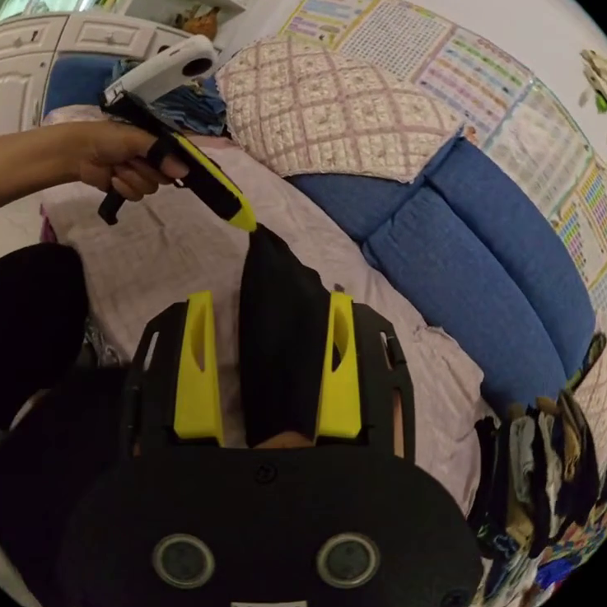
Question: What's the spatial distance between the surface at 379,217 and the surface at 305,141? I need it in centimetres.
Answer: 43.6

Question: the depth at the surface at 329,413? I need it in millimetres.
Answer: 66

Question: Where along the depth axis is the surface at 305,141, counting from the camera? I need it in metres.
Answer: 0.813

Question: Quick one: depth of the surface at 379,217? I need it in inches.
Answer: 33.8

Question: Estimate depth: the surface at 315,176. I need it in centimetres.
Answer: 85.7

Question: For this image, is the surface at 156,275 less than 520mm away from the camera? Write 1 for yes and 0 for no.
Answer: 1

